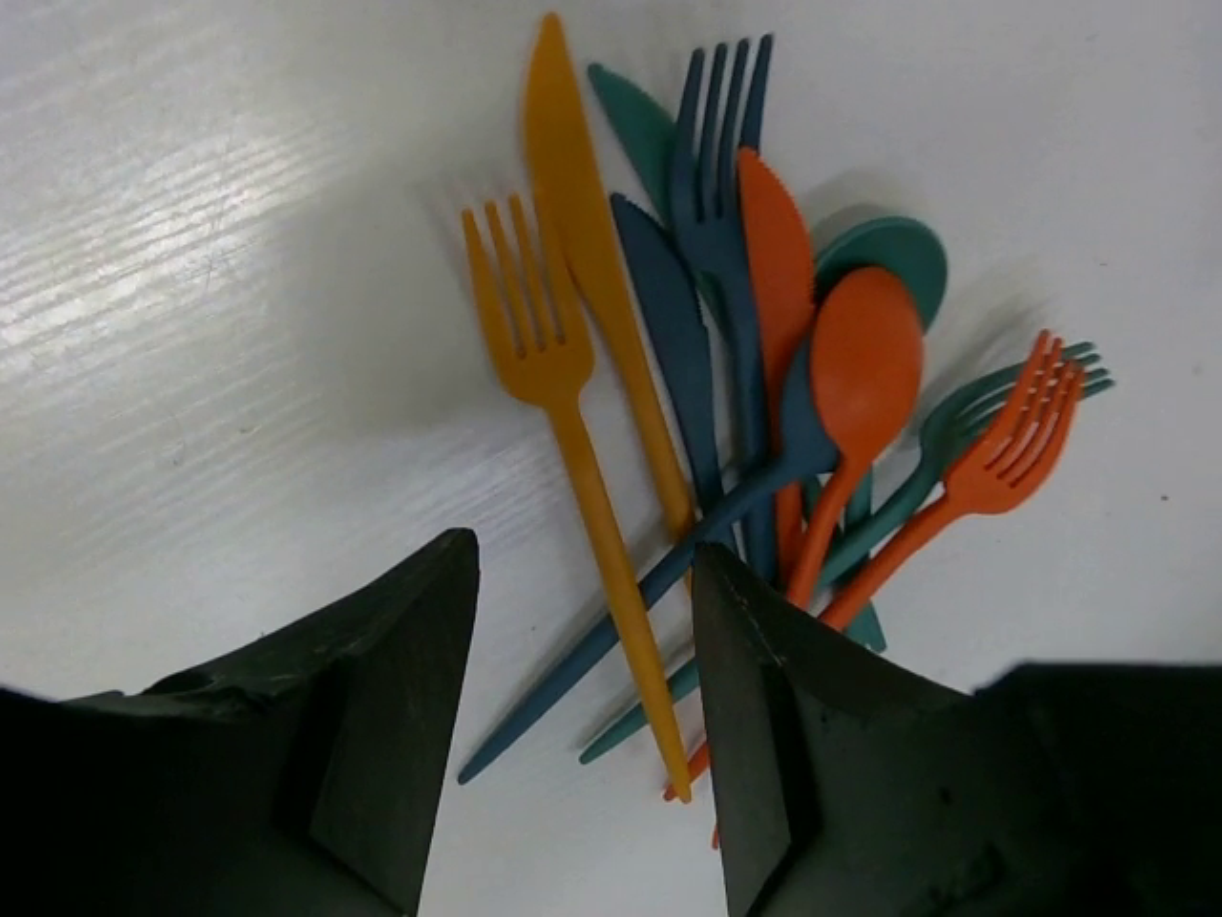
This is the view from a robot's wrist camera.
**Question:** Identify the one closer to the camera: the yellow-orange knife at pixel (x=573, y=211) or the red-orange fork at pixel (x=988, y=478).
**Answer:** the yellow-orange knife

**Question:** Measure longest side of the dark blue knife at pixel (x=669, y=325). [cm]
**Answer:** 7.0 centimeters

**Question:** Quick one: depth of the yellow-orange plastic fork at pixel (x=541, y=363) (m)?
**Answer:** 0.172 meters

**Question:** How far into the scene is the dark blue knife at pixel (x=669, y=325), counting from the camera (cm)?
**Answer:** 17.6 centimeters

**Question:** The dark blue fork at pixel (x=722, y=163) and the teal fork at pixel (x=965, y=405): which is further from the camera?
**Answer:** the teal fork

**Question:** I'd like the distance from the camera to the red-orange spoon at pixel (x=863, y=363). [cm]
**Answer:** 17.0 centimeters

